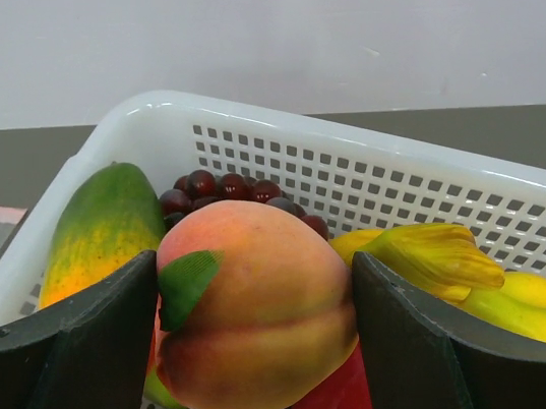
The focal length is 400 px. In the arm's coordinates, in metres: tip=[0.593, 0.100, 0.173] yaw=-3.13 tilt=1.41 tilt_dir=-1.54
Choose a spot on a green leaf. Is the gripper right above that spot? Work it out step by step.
Green leaf: at (185, 278)
Going straight down, the gripper lands at: (258, 259)
Error right in the image ≈ -0.017 m
Error up in the image ≈ -0.018 m
Image right, in the arm's axes = (cos(yaw), sin(yaw)) = (cos(-3.13), sin(-3.13)) = (-1.000, -0.012)
Image up, in the arm's axes = (-sin(yaw), cos(yaw)) = (0.012, -1.000)
Move = error right · image right + error up · image up = -0.017 · (-1.000, -0.012) + (-0.018) · (0.012, -1.000) = (0.017, 0.018) m
Target = tip + move = (0.593, 0.100) + (0.017, 0.018) = (0.610, 0.118) m
Length of the move = √(0.017² + 0.018²) = 0.025 m
Lined up (within 0.02 m)? 0.025 ≥ 0.02, so no
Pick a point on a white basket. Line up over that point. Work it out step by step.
White basket: at (357, 177)
Going straight down, the gripper lands at: (258, 259)
Error right in the image ≈ 0.051 m
Error up in the image ≈ 0.076 m
Image right, in the arm's axes = (cos(yaw), sin(yaw)) = (cos(-3.13), sin(-3.13)) = (-1.000, -0.012)
Image up, in the arm's axes = (-sin(yaw), cos(yaw)) = (0.012, -1.000)
Move = error right · image right + error up · image up = 0.051 · (-1.000, -0.012) + 0.076 · (0.012, -1.000) = (-0.050, -0.077) m
Target = tip + move = (0.593, 0.100) + (-0.050, -0.077) = (0.543, 0.023) m
Length of the move = √((-0.050)² + (-0.077)²) = 0.092 m
Lined up to begin with (within 0.02 m)? 0.092 ≥ 0.02, so no
